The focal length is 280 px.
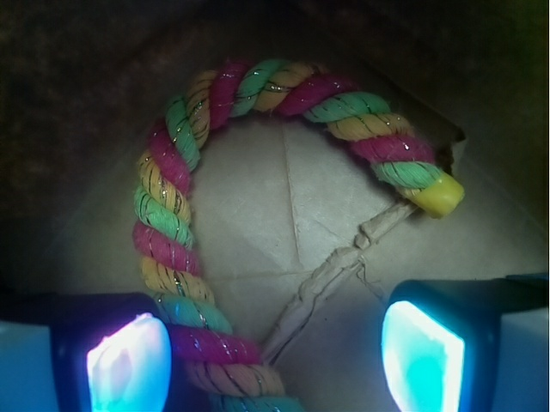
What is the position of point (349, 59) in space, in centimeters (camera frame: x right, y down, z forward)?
(3.2, -5.5, 10.0)

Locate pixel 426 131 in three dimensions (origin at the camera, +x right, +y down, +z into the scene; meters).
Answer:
(0.059, -0.028, 0.098)

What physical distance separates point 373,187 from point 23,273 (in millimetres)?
125

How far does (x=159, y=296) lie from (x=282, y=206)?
1.85 inches

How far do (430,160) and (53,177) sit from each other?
12.2cm

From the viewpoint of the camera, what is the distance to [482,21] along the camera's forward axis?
7.8 centimetres

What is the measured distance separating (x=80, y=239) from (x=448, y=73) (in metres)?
0.141

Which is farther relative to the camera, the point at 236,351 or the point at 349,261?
the point at 349,261

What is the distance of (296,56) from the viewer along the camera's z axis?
0.100m

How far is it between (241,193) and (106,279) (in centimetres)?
5.4

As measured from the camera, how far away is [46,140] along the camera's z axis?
0.085 m

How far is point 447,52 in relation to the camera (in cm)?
9.1

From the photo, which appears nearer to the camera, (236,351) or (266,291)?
(236,351)

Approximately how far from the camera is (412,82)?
0.324ft

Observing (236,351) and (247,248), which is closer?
(236,351)

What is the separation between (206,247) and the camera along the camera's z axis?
0.094m

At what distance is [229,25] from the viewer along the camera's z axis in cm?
10.0

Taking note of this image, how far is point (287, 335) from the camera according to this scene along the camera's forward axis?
0.092 m

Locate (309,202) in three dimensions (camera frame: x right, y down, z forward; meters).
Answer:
(0.016, -0.003, 0.096)

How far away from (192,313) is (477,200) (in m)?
0.103

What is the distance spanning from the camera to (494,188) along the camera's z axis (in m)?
0.097
